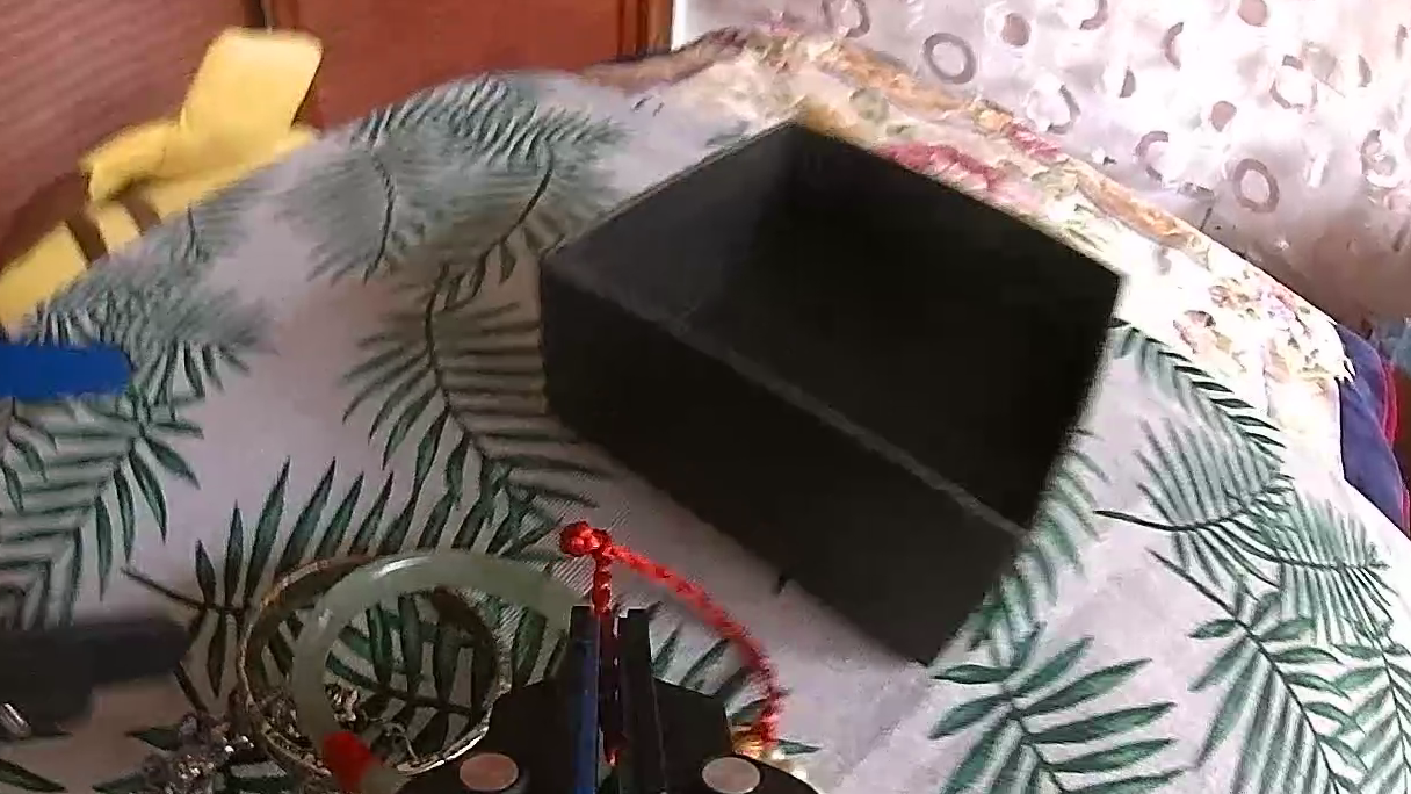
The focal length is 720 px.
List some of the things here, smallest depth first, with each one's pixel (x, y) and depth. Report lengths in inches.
1. pale green jade bangle: [381, 579]; 6.1 in
2. black open box: [867, 373]; 8.8 in

